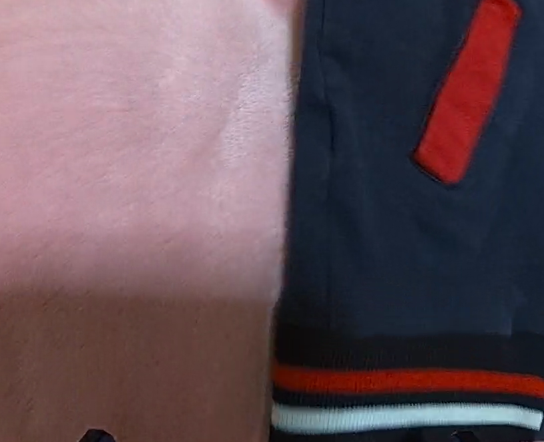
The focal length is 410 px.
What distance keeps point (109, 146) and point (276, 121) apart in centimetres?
4.7

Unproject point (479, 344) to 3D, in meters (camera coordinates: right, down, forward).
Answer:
(0.071, 0.038, 0.123)

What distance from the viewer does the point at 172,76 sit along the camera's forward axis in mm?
112

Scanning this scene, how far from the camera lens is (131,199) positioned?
11.0 centimetres

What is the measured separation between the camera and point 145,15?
0.358 ft

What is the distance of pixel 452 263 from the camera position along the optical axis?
0.12 metres

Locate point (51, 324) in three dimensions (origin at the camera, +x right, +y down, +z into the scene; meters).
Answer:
(-0.063, 0.026, 0.104)

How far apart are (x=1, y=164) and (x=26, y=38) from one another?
4.0cm

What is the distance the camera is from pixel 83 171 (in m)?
0.11

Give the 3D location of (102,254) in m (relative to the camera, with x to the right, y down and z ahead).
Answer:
(-0.047, 0.008, 0.107)

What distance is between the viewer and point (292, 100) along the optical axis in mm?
119

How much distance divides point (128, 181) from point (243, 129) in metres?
0.04

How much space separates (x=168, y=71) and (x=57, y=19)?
0.133 feet

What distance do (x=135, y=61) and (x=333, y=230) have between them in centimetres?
7.5

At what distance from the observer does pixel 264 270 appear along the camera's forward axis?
0.380 ft

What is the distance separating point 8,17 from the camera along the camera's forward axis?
9.7cm

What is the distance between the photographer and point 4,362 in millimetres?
100

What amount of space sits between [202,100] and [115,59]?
2.9cm
